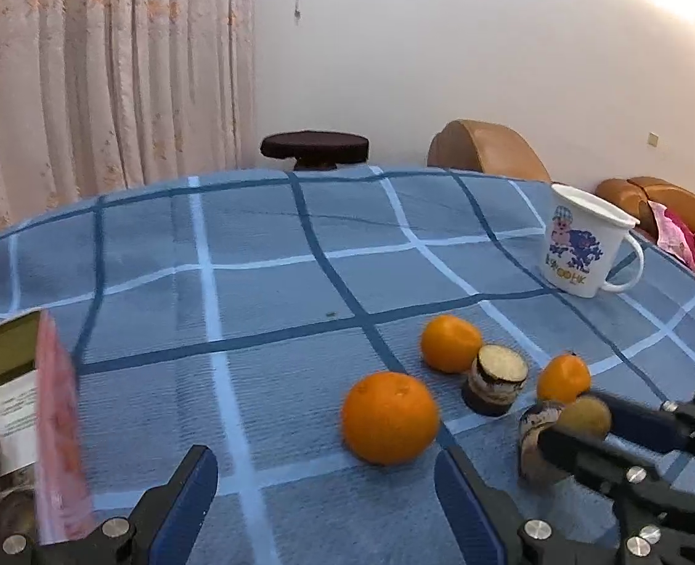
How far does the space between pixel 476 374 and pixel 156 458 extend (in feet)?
0.587

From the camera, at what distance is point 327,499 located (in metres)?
0.150

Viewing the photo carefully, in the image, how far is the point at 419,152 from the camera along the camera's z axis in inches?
97.52

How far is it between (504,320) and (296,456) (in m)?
0.196

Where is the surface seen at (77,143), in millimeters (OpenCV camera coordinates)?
(-914, -539, 1018)

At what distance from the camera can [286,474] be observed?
6.28 inches

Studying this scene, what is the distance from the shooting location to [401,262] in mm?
355

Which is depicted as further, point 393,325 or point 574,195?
point 574,195

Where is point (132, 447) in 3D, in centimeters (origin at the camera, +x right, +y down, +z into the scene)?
(-11.3, 8.2, 16.2)

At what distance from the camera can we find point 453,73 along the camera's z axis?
2.176 meters

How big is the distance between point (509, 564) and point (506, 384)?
0.143 meters

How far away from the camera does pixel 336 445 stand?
0.581 feet

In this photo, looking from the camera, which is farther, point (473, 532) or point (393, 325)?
point (393, 325)

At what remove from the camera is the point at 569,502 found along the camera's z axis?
0.149m

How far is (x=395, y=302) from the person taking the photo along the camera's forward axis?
296mm

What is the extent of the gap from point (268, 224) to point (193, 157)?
1.737 m

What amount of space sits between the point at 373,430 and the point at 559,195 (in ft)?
1.010

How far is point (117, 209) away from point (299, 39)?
2.410 meters

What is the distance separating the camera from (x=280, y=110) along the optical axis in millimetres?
2398

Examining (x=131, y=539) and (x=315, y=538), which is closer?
(x=131, y=539)

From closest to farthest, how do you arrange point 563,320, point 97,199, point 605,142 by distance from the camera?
point 563,320 < point 97,199 < point 605,142

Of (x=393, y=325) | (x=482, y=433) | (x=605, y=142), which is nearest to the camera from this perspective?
(x=482, y=433)

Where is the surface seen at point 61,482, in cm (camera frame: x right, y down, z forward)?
(-11.6, 7.5, 10.4)
